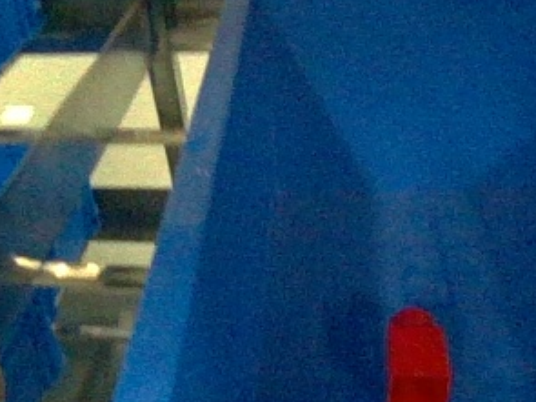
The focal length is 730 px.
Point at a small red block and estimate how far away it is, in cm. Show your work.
Position in the image: (418, 362)
Endpoints: (387, 360), (448, 361)
Apparent size = √((448 − 387)² + (361 − 360)²) = 61 px
True size ≈ 3.3 cm
Distance = focal length × true size ÷ apparent size = 730 × 3.3 ÷ 61 = 39.5 cm
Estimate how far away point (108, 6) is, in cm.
95.8
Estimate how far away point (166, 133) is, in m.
0.813
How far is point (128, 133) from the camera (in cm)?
81.5
